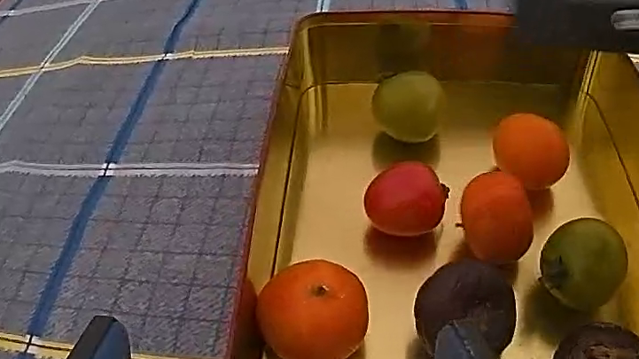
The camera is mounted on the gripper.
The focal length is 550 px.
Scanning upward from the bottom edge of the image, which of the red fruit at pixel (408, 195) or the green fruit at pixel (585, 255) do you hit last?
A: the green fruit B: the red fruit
B: the red fruit
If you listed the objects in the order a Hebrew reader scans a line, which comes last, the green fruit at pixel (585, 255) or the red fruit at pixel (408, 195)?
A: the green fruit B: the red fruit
B: the red fruit
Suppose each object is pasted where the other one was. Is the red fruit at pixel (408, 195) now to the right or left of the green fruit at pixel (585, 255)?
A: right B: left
A: right
